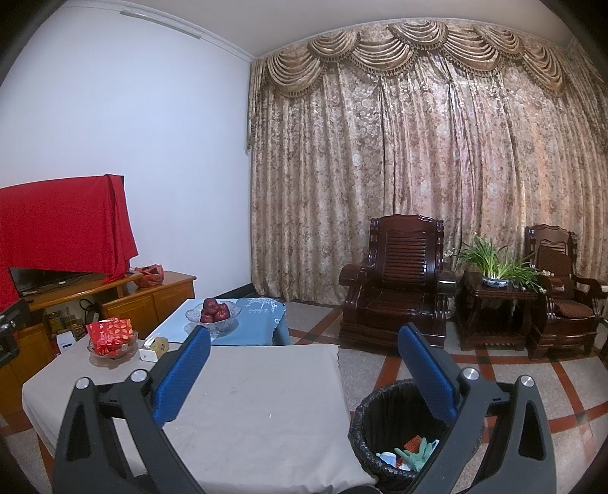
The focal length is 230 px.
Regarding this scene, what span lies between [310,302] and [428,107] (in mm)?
2585

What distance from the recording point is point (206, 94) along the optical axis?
80.51 inches

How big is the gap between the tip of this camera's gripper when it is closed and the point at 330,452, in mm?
478

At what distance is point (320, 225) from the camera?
101.36 inches

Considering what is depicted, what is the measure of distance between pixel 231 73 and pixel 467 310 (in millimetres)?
3855

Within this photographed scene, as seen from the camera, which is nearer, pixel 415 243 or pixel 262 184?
pixel 415 243

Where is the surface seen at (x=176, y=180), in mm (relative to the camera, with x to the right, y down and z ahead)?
(-1241, -758, 1940)

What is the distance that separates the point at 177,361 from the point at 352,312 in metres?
1.647

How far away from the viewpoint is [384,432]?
1.744ft

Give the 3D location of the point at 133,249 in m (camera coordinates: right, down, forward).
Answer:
(-1.207, -0.066, 1.333)

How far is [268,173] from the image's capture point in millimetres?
2765

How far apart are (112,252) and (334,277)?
2168 millimetres

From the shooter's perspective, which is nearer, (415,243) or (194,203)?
(415,243)

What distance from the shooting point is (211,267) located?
8.053 feet

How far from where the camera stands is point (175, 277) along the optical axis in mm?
1722

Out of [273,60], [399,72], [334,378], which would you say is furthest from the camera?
[273,60]

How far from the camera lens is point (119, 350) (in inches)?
24.76

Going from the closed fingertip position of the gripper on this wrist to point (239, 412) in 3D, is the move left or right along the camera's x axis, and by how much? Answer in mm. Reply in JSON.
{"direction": "left", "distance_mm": 179}

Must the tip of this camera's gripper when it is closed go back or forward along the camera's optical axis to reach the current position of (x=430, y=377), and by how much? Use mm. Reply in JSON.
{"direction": "back", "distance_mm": 47}

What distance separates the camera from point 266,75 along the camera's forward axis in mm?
2564

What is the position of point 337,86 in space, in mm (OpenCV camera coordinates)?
(390, -2041, 2202)

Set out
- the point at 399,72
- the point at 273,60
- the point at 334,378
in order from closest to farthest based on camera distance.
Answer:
1. the point at 334,378
2. the point at 399,72
3. the point at 273,60

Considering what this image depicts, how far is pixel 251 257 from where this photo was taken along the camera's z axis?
10.023 feet

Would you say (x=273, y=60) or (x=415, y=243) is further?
(x=273, y=60)

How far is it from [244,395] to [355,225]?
2066 millimetres

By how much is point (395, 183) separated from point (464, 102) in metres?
1.255

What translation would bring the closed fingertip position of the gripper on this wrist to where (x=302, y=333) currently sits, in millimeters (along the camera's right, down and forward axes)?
(-19, 624, 1873)
